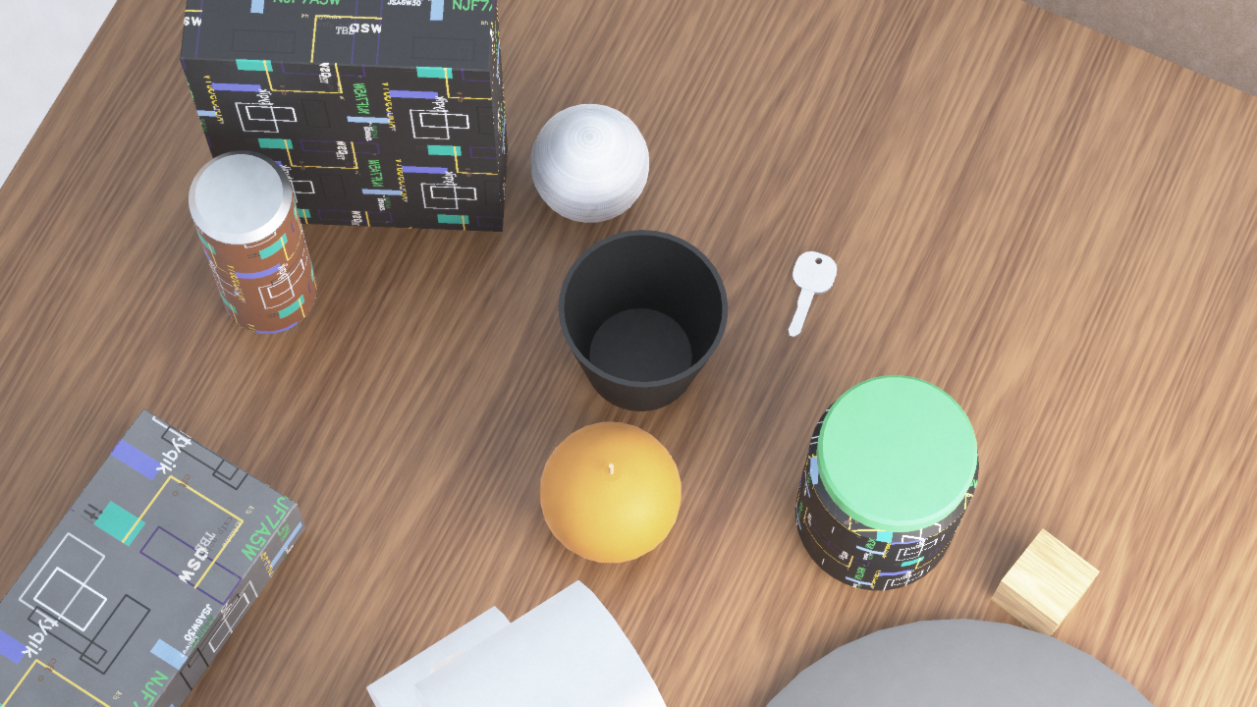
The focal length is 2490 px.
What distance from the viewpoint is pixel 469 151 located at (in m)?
1.321

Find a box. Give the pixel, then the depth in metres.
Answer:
(359,104), 1.273 metres

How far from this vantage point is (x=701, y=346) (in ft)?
4.477

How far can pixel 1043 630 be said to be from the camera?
1.327m

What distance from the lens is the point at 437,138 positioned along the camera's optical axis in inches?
51.48

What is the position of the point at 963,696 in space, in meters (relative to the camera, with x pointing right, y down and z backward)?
(0.177, 0.182, -1.317)

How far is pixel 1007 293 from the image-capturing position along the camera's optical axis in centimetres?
141.0

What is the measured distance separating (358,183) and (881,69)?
32.0cm

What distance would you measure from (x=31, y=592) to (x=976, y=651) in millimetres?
497

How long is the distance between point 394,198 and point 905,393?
314 mm

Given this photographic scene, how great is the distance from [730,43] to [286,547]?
0.397m

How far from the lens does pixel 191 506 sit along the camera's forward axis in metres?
1.310

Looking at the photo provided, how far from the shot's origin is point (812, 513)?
1.293 meters

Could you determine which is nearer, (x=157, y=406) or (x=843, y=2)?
(x=157, y=406)

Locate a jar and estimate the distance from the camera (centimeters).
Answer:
(886, 482), 124.6 centimeters

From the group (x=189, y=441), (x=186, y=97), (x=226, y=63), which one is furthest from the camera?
(x=186, y=97)

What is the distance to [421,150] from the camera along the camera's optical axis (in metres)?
1.322

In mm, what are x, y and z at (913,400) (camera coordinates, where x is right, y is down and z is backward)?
(145, 24, -1262)

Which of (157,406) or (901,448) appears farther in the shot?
(157,406)
